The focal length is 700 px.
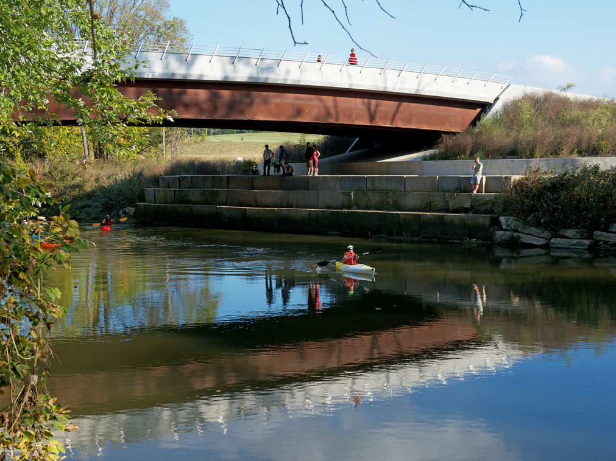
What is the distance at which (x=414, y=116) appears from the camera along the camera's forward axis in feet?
102

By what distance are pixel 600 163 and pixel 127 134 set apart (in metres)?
15.8

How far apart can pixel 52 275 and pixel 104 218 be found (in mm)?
21927

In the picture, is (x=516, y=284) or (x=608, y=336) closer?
(x=608, y=336)

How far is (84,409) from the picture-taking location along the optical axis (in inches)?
280

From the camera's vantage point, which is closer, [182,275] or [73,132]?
[182,275]

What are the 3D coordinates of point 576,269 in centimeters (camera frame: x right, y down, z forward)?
(645, 95, 1690)

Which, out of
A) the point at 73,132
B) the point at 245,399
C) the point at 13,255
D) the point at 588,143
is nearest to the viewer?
the point at 13,255

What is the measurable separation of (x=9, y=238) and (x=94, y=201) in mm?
37885

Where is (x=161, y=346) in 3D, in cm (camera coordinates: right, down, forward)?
(-203, 161, 975)

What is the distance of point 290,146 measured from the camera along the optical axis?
43.0 meters

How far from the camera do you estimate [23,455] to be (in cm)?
437

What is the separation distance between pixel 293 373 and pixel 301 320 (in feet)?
10.1

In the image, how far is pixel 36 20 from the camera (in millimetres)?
14590

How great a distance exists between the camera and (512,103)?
33528 millimetres

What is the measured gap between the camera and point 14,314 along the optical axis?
14.3 ft

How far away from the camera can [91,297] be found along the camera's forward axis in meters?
13.6

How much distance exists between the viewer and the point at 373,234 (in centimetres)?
2563

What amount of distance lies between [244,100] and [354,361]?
20576 mm

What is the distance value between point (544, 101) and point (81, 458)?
105 feet

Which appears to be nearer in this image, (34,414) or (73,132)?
(34,414)

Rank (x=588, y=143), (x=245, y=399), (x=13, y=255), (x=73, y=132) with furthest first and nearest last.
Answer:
(x=73, y=132) → (x=588, y=143) → (x=245, y=399) → (x=13, y=255)

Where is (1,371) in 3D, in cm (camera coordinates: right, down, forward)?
(-184, 85, 423)
